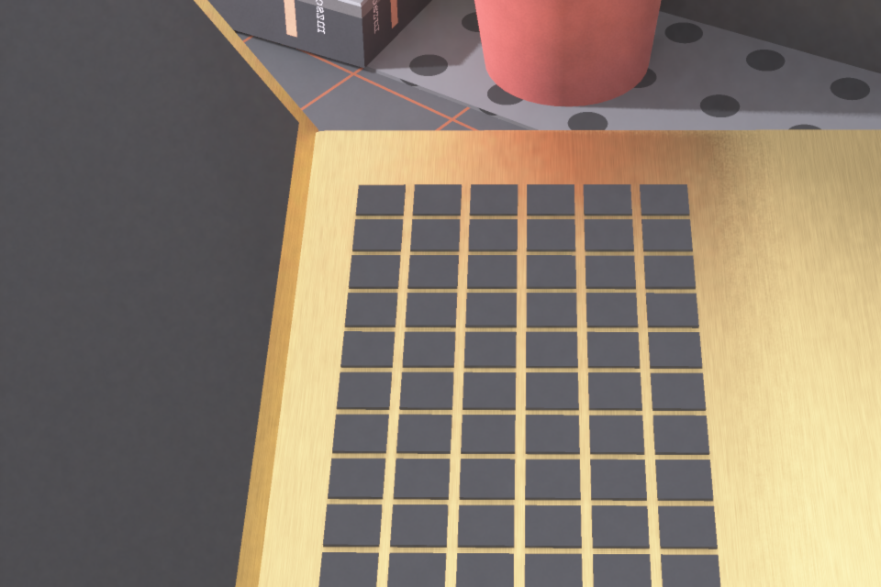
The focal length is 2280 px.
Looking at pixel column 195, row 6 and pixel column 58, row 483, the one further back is pixel column 195, row 6.
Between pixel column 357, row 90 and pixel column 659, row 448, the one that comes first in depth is pixel column 659, row 448.
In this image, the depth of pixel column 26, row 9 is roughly 25.9 in.
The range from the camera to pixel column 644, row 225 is 29.5 in.
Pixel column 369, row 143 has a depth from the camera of 31.1 in.
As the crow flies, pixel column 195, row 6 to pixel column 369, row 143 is 3.1 in.
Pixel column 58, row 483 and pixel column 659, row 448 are 7.4 in apart.
